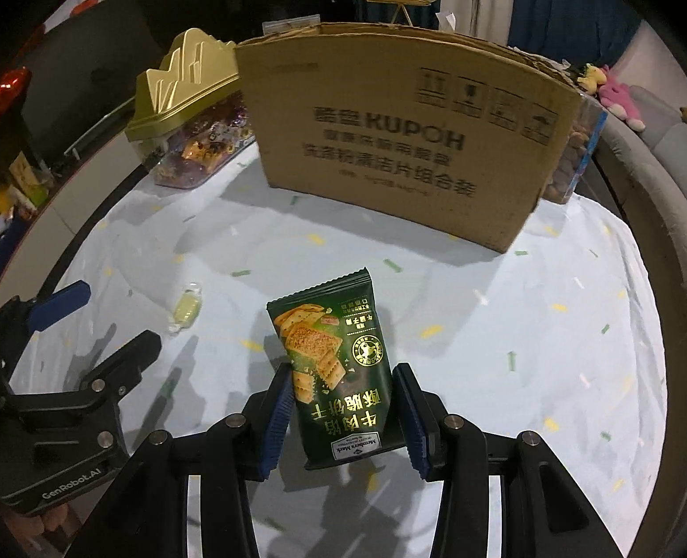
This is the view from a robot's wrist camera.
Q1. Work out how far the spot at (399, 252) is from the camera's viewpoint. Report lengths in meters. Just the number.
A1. 0.204

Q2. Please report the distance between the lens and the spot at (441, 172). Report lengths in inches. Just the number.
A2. 6.6

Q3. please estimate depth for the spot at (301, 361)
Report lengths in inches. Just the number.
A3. 4.4

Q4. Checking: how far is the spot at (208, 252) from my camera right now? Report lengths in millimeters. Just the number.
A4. 215

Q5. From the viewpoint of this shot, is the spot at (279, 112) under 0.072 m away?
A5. no

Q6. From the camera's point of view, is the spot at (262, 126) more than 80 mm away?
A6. yes

